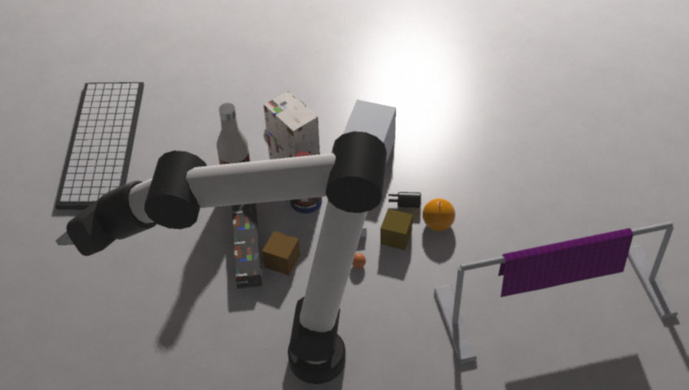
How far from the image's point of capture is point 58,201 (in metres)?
2.016

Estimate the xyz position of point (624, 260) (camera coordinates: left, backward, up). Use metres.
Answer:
(-0.492, -1.776, -0.115)

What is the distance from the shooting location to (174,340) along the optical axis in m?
1.815

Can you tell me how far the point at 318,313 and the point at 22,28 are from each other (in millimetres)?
1201

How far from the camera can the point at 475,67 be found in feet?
7.445

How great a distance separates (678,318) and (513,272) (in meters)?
0.342

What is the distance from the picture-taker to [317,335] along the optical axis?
5.422 ft

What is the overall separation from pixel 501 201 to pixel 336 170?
0.733m

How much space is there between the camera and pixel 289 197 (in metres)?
1.401

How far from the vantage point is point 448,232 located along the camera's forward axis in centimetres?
196.4

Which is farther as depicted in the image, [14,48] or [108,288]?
[14,48]

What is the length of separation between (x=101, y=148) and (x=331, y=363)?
0.718m

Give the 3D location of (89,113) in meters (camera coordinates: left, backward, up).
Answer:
(0.548, -2.176, 0.176)

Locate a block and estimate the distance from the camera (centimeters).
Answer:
[396, 229], 190.8 centimeters

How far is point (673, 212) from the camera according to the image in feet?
6.520

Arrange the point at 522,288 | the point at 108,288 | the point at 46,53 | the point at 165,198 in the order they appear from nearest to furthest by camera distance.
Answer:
the point at 165,198
the point at 522,288
the point at 108,288
the point at 46,53

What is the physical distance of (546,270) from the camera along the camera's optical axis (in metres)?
1.744

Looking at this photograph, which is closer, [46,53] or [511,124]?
[511,124]
